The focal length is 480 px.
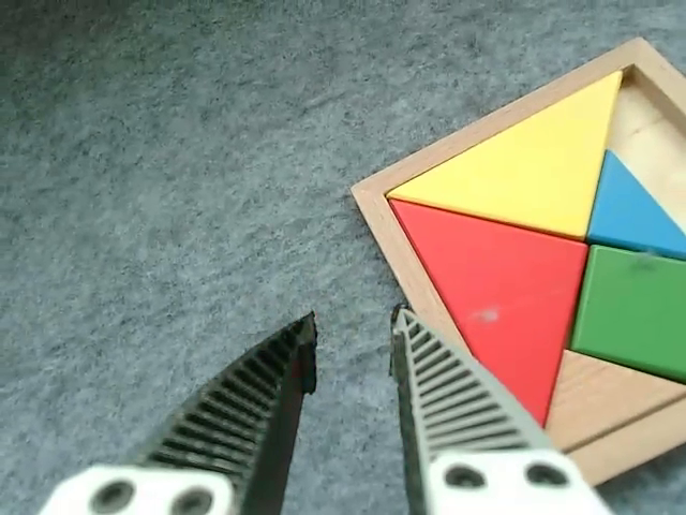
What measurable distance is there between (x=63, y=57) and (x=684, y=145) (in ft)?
1.001

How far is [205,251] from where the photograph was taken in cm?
20.2

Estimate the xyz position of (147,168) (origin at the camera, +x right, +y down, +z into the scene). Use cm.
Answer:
(-9.1, -4.1, 22.7)

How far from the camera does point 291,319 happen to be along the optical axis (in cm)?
18.2

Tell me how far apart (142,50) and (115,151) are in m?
0.063

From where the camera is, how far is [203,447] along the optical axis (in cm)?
8.3

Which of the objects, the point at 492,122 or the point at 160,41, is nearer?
the point at 492,122

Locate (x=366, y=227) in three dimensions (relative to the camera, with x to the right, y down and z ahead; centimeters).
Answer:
(0.9, -1.1, 18.8)

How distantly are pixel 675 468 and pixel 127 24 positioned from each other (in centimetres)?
31.7

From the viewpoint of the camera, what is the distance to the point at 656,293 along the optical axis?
0.475 ft

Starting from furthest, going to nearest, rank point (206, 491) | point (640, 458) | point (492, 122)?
1. point (492, 122)
2. point (640, 458)
3. point (206, 491)

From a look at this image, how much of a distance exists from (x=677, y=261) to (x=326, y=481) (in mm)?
129

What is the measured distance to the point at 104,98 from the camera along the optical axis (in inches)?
9.96

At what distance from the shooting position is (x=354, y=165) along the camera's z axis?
20.0 cm

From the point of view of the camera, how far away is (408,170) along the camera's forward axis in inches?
7.19

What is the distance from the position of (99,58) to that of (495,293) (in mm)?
244

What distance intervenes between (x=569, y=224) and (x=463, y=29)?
0.105 metres

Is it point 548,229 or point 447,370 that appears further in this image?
point 548,229

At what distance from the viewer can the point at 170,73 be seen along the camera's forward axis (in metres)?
0.248

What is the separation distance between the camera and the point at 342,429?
0.162 meters

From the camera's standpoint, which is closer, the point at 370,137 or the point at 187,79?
the point at 370,137

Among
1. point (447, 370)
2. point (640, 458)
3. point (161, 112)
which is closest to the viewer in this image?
point (447, 370)

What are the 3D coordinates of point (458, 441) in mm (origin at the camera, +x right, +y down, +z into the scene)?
(20, 31, 82)
